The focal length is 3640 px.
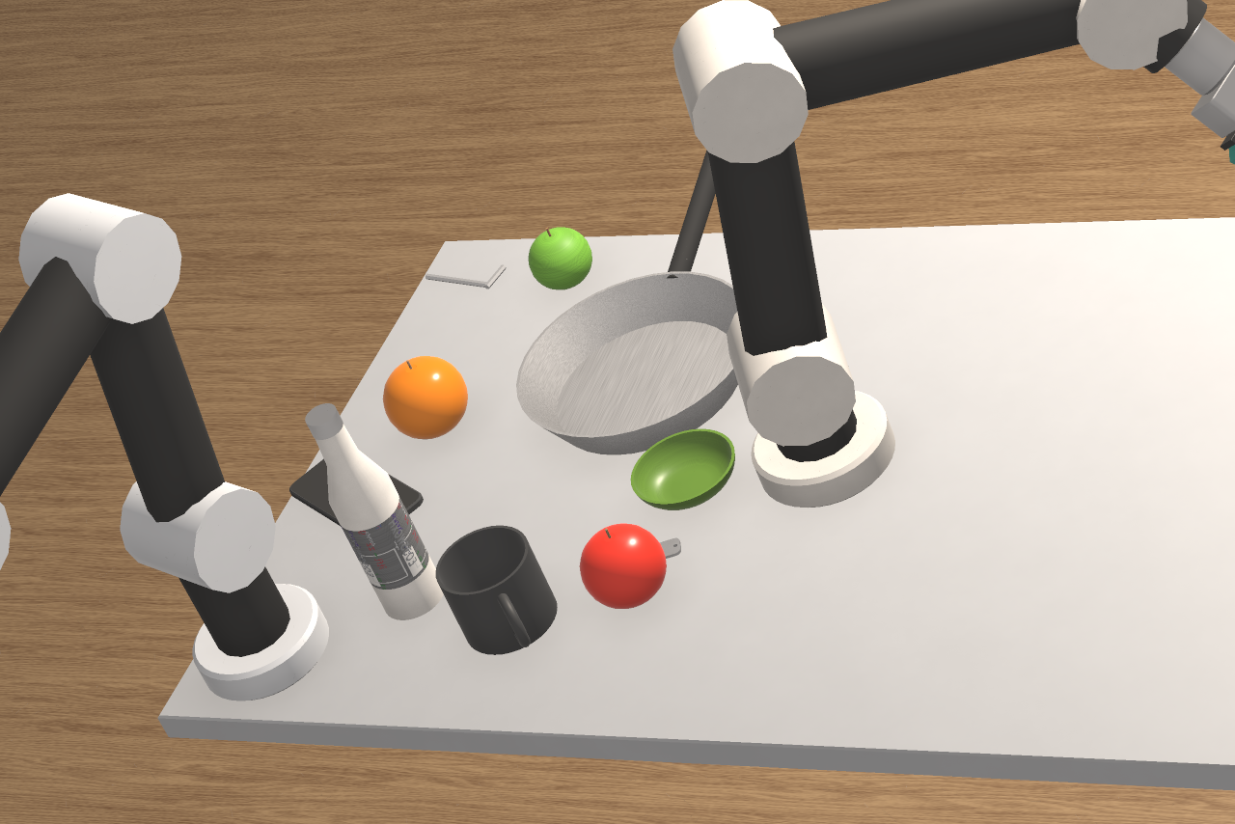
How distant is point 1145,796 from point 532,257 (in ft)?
2.862

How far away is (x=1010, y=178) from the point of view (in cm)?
475.9

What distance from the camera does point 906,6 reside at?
3.103 m

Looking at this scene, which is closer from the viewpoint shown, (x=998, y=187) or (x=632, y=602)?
(x=632, y=602)

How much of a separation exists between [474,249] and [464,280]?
0.193 ft

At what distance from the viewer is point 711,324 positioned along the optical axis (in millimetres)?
3550

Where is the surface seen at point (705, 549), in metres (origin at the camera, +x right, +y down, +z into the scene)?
(0.080, 0.125, 3.302)

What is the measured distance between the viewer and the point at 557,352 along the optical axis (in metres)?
3.567

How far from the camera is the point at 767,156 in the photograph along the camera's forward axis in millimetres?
3071

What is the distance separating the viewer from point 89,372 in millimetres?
5154

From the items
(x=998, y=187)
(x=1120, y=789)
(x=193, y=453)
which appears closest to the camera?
(x=193, y=453)

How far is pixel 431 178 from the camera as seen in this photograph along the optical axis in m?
5.237

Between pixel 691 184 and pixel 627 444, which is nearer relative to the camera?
pixel 627 444

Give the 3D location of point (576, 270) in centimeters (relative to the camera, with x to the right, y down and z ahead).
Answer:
(-4.1, -14.2, 365.6)

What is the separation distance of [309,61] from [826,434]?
2514 mm

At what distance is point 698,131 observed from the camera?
9.997ft

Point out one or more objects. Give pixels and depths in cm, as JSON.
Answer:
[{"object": "mug", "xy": [496, 590], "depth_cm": 324.1}, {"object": "bowl", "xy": [684, 469], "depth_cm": 339.4}]

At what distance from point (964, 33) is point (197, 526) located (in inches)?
31.66
